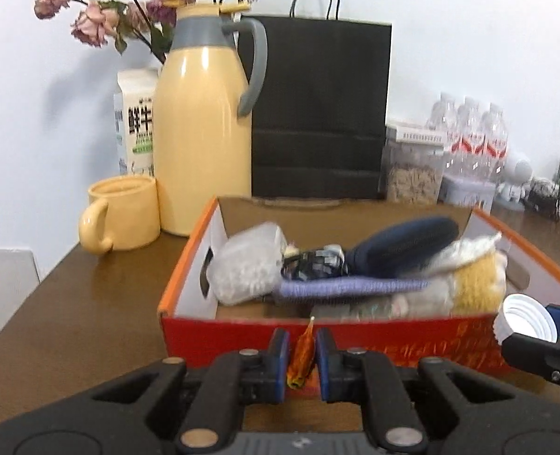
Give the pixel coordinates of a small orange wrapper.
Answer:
(304, 352)

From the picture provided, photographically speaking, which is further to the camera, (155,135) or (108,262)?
(155,135)

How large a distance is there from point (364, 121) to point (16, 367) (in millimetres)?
576

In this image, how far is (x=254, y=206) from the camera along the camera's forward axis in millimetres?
397

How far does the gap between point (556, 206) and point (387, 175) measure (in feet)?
1.51

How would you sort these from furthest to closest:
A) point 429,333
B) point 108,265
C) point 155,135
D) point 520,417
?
point 155,135
point 108,265
point 429,333
point 520,417

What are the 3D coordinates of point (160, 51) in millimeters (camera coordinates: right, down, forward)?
(-197, -288, 497)

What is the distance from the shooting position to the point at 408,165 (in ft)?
1.89

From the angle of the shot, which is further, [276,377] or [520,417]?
[276,377]

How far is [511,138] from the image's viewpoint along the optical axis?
2.213ft

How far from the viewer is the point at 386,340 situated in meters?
0.19

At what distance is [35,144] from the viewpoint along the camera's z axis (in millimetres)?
653

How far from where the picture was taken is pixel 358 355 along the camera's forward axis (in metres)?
0.10

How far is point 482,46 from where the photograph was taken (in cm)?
59.6

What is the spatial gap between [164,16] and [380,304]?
0.46m

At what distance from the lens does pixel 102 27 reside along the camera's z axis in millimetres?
385

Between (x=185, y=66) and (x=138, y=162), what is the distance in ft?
0.58

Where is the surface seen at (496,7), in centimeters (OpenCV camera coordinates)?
(46.9, -50.7, 55.7)
